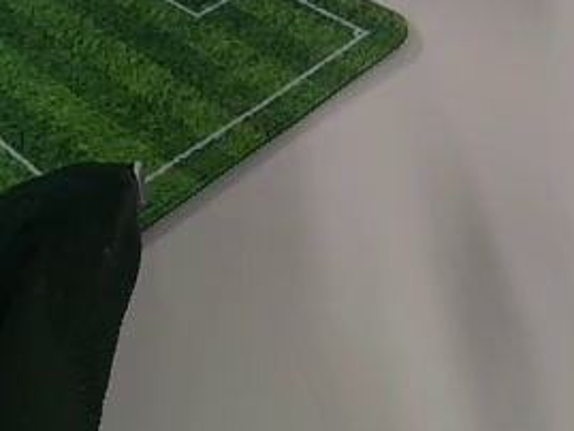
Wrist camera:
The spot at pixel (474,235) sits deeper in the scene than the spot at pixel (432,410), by 3.0 cm.
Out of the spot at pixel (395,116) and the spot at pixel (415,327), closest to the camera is the spot at pixel (415,327).
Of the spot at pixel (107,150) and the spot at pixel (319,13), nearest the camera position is the spot at pixel (107,150).
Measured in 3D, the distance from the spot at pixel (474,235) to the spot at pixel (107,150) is 10.0 cm.
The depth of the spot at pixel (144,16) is 27.5 cm.
